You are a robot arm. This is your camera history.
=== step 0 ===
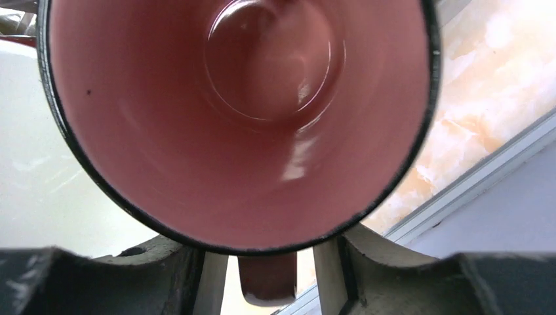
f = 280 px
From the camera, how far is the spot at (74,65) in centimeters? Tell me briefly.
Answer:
Somewhere near 6.4 cm.
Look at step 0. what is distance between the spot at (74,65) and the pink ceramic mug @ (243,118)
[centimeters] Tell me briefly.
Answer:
I get 6.8 cm.
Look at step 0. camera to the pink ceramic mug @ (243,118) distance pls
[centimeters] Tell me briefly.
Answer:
About 12.5 cm.
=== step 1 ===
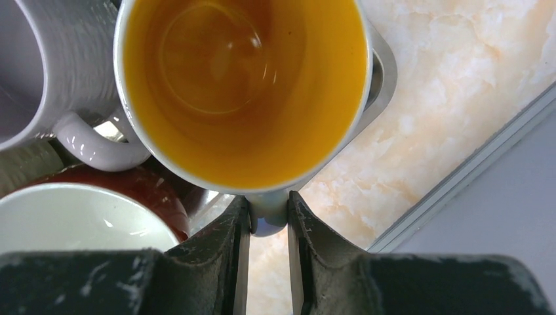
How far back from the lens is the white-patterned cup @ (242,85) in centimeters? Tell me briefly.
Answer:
Its depth is about 18.1 cm.
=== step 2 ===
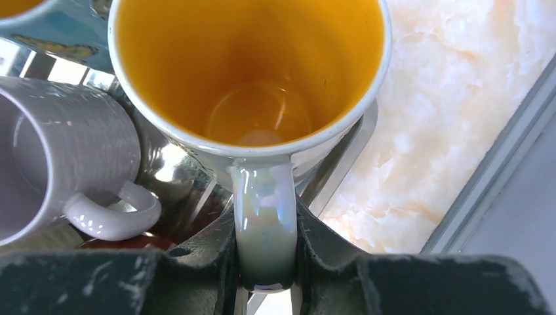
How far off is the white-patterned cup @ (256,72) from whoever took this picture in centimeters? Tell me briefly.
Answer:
It's 16.6 cm away.
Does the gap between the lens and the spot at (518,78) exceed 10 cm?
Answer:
yes
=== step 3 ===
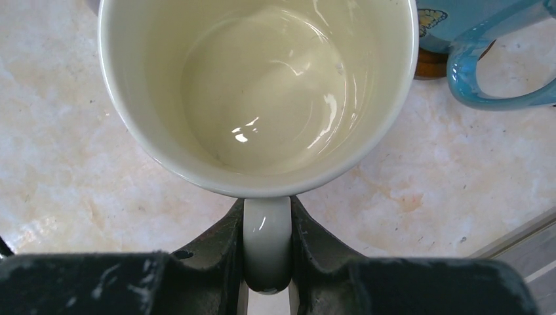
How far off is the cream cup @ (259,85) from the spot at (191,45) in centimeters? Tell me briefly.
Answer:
Around 3.7 cm, point to point.
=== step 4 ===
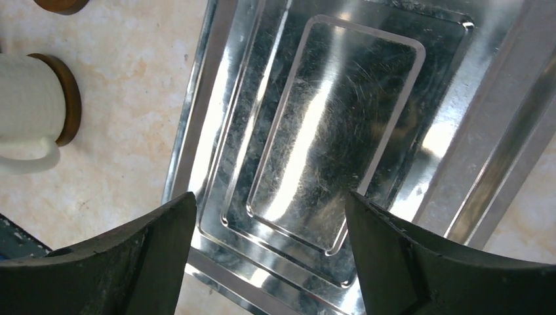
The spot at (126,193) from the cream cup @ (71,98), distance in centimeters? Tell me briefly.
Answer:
Estimated: 12.2 cm.
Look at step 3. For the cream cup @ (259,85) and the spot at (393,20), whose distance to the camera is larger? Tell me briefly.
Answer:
The cream cup @ (259,85), I'd say.
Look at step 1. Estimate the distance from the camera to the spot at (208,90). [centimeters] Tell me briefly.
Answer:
17.7 cm.
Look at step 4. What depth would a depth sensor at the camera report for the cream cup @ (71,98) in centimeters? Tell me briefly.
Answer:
About 31.4 cm.
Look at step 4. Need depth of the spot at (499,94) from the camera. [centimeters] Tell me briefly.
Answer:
I'd estimate 18.0 cm.
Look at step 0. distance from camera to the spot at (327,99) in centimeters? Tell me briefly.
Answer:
Looks like 11.6 cm.
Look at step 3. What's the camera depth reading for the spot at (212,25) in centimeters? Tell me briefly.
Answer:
The camera is 13.0 cm from the spot at (212,25).
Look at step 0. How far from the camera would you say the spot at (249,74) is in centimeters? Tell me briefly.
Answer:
The spot at (249,74) sits about 12.5 cm away.
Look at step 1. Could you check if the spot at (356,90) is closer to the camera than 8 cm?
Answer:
no
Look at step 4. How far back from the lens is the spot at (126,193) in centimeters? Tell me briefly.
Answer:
I'd say 31.8 cm.
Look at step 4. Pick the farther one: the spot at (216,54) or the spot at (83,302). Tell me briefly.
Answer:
I'd go with the spot at (216,54).
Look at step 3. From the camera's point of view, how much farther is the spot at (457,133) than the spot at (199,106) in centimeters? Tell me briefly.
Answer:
Roughly 8.1 cm.
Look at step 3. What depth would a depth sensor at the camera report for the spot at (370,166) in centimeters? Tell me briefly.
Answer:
Looks like 21.9 cm.
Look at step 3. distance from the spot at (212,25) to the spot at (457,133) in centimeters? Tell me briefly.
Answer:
Estimated: 19.9 cm.
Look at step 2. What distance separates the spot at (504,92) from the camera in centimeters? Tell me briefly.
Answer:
Its depth is about 22.8 cm.
